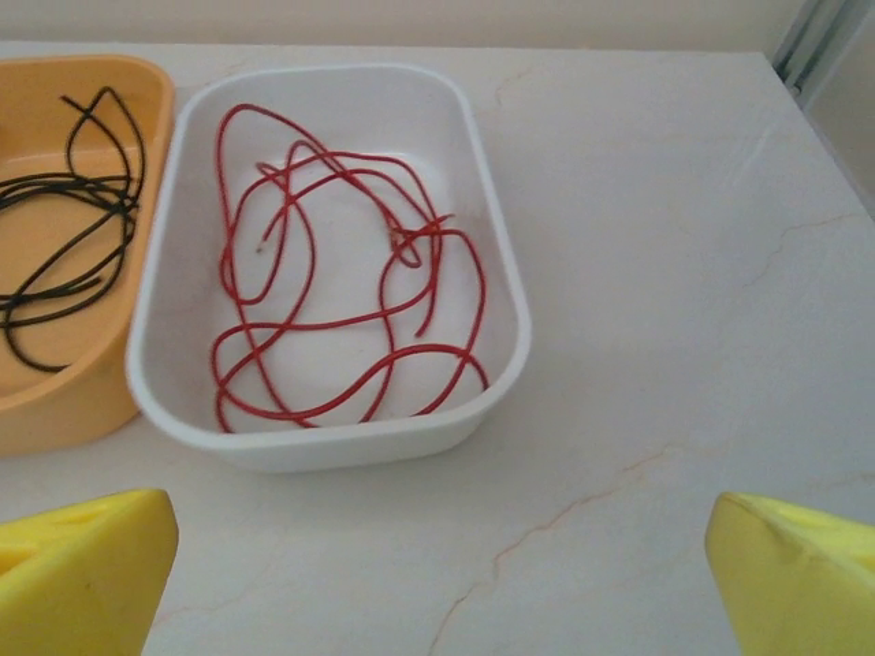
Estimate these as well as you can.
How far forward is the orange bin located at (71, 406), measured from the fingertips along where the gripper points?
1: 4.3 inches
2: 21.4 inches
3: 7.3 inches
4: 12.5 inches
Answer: 1
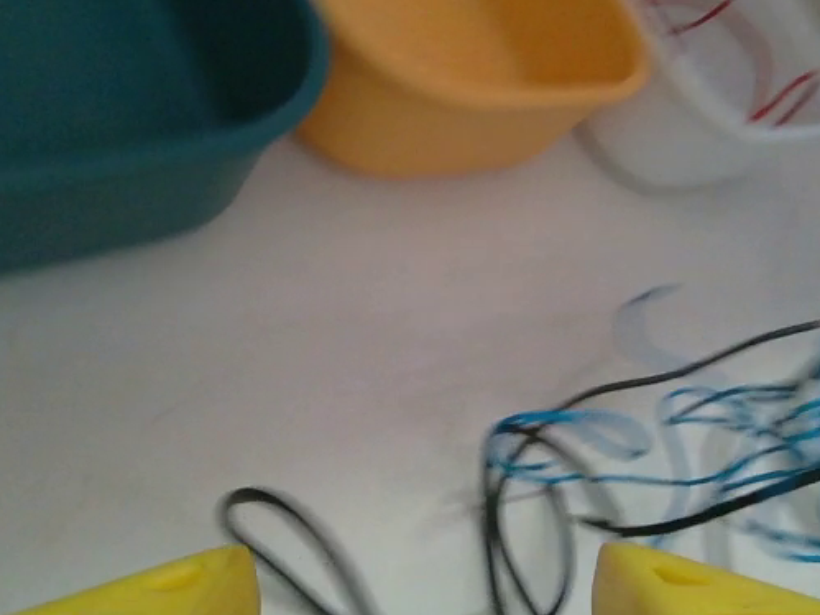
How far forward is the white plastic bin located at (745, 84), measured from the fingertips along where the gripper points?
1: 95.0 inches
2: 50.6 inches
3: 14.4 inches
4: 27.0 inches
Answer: 3
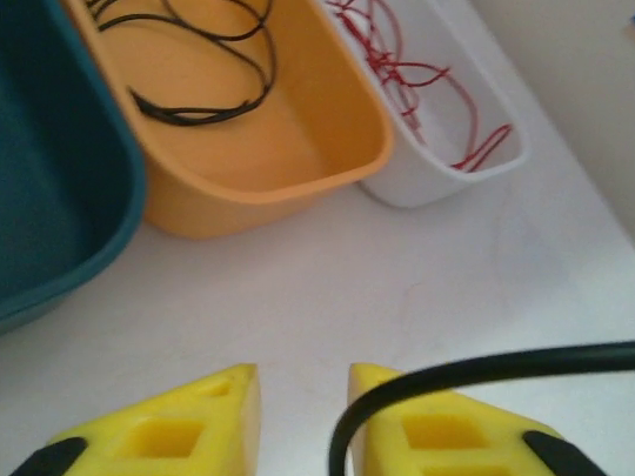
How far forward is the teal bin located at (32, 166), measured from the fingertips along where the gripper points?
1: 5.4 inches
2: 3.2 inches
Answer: 1
